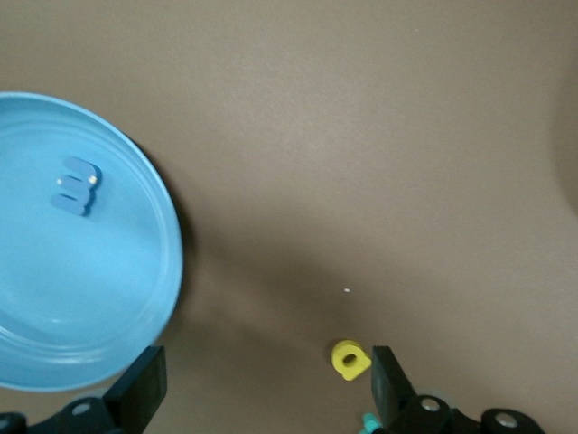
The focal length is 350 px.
1. Find the depth of the surface at (474, 73). I need it in metres.
0.234
2. What is the depth value of the surface at (116, 203) (metres)?
0.240
3. I need the actual distance from the surface at (116, 203) to the surface at (136, 193), not the on-screen one. I need it in metres.
0.017
4. So is the surface at (433, 329) further from the camera than 0.2 metres, would you say?
yes
5. Depth of the surface at (136, 193) from the viewer (metres)?
0.238
6. Report the depth value at the surface at (202, 151). I need it in metres.
0.242
7. If I'm looking through this camera, how far away is the surface at (125, 344) (metres)?
0.244
